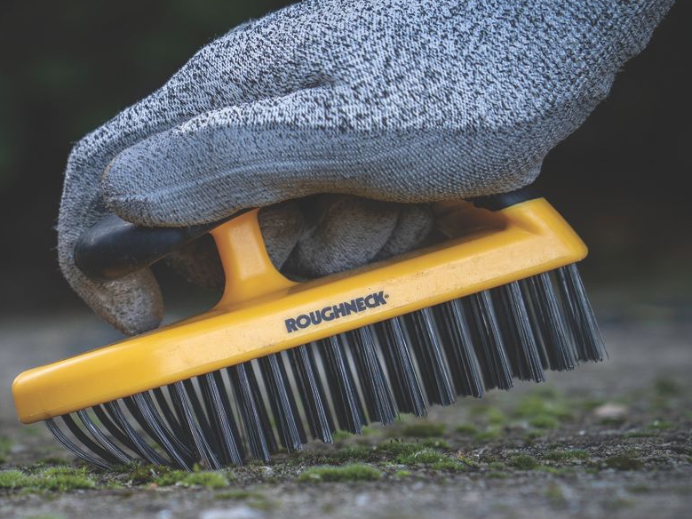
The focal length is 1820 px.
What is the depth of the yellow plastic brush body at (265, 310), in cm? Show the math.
Endpoints: (12, 382), (564, 220)
Physical span ~ 18.9 cm
Apparent span = sqrt((564 - 12)**2 + (382 - 220)**2) = 575 px
Depth = focal length * physical span / apparent span = 1820 * 18.9 / 575 = 59.8 cm
